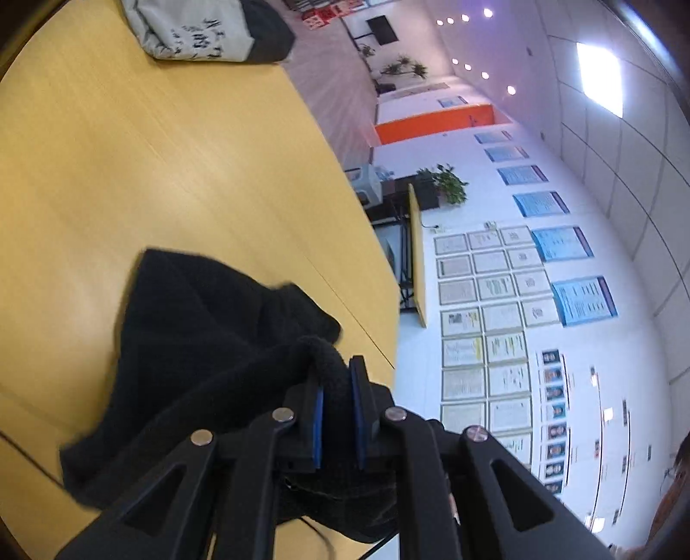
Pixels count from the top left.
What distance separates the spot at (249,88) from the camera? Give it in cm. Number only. 41.5
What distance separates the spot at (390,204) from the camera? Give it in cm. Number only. 274.8
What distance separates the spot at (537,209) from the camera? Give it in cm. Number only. 216.4
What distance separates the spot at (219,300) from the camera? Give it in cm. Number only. 33.6
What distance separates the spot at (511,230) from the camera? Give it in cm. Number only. 220.6
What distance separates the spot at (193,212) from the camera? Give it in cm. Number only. 31.4
